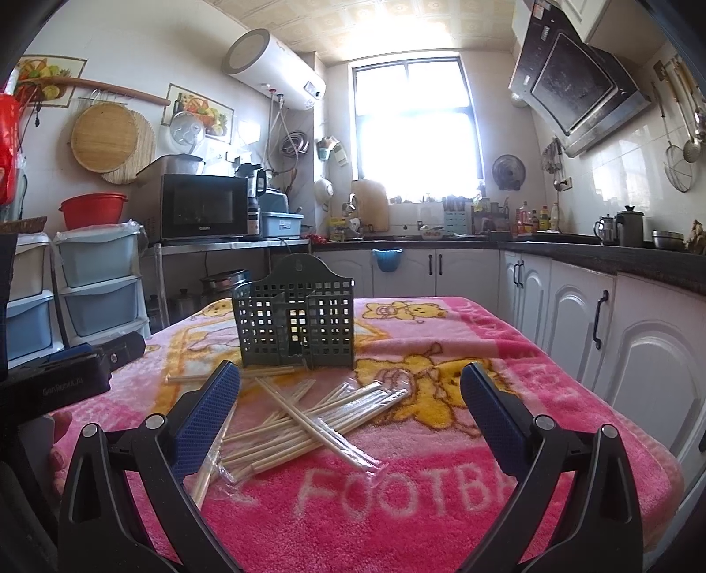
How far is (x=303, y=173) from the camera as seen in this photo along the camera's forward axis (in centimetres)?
206.3

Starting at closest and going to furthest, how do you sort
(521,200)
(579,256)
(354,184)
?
(579,256) < (521,200) < (354,184)

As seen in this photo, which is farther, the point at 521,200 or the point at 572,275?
the point at 521,200

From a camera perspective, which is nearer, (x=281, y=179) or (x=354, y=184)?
(x=281, y=179)

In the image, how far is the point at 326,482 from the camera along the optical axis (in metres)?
0.170

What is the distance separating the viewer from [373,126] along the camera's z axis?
2.229 m

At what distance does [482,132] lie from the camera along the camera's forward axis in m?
1.805

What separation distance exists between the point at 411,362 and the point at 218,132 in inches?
70.28

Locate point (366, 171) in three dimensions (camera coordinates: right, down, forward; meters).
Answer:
(0.149, -1.084, 2.313)

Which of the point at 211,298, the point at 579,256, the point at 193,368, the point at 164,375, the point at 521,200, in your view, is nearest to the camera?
the point at 164,375

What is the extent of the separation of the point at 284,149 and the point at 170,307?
152.8cm

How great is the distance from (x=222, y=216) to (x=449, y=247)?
1268mm

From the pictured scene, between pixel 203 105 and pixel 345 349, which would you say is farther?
pixel 203 105

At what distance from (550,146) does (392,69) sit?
1.739 m

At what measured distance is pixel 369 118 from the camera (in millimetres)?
2230

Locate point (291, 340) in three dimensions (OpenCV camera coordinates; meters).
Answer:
(-0.086, 0.075, 0.387)

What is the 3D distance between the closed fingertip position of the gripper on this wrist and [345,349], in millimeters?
253

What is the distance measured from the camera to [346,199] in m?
2.287

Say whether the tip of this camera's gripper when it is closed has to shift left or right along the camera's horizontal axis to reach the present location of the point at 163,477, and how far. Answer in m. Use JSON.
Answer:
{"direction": "left", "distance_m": 0.048}

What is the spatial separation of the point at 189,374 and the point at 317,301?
232 mm

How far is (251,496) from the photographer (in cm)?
14.8

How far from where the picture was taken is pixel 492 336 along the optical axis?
44.4 centimetres

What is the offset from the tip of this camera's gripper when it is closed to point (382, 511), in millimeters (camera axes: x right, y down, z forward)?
(21, 114, 9)

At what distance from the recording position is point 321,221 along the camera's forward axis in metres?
2.223

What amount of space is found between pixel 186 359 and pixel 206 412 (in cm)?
40.1

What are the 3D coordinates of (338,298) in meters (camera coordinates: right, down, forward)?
(-0.016, 0.011, 0.360)

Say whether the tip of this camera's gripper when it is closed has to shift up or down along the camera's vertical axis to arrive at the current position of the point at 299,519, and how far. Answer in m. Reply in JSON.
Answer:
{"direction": "down", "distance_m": 0.118}
